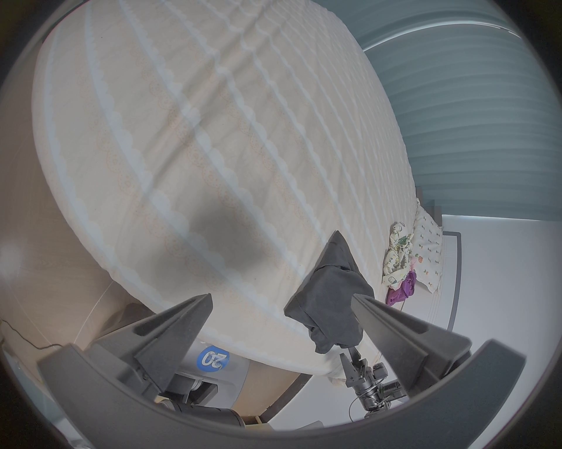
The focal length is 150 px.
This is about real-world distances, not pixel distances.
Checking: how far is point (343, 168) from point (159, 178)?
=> 32.7 centimeters
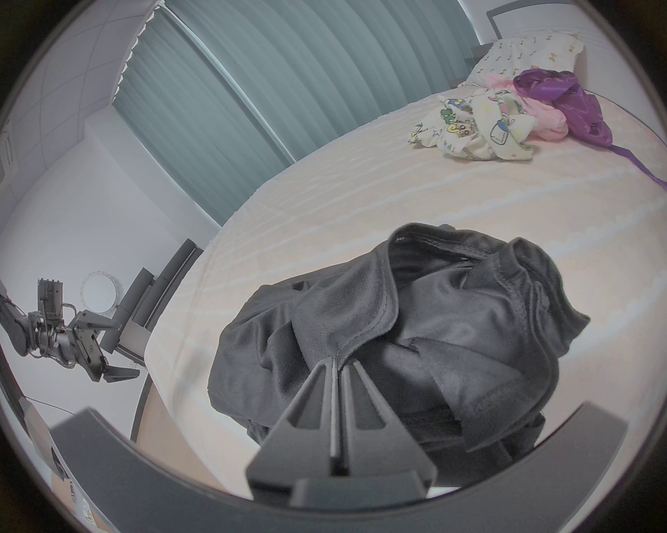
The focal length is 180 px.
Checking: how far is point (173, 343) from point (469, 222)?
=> 68.0 centimeters
